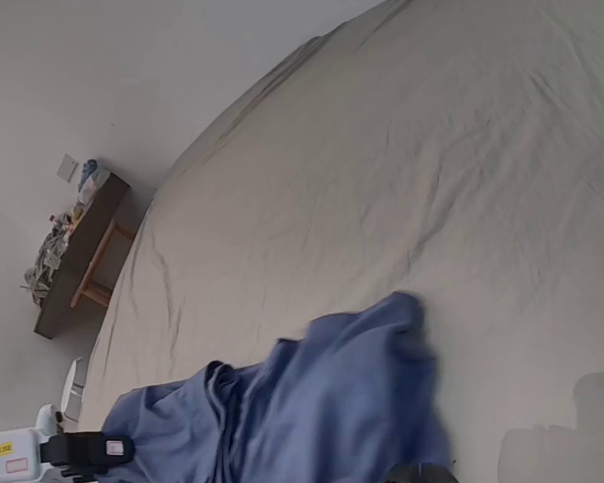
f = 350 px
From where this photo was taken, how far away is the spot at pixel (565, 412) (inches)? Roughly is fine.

6 inches

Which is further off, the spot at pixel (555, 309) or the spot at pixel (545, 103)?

the spot at pixel (545, 103)

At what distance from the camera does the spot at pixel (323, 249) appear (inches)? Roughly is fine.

16 inches

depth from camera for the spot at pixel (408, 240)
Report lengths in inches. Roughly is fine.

13 inches

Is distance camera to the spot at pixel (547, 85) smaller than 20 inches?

yep

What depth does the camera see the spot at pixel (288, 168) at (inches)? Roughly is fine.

25 inches

